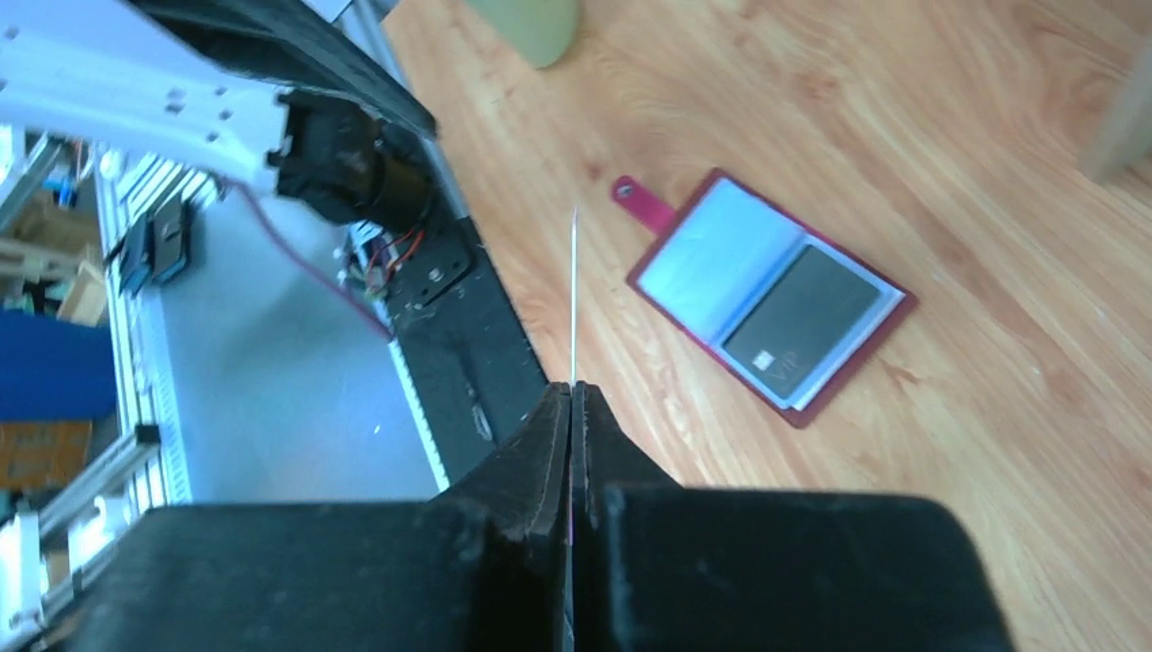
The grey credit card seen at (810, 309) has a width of 51 mm.
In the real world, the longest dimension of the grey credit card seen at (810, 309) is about 85 mm.
